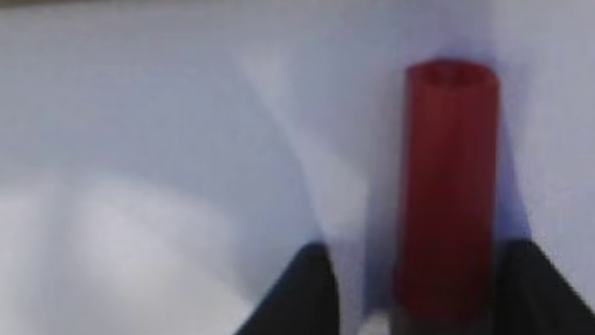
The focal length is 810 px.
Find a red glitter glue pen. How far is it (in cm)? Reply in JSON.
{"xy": [445, 211], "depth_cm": 10.4}
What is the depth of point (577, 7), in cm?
10.5
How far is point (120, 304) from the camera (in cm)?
12.3
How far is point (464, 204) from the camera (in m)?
0.104
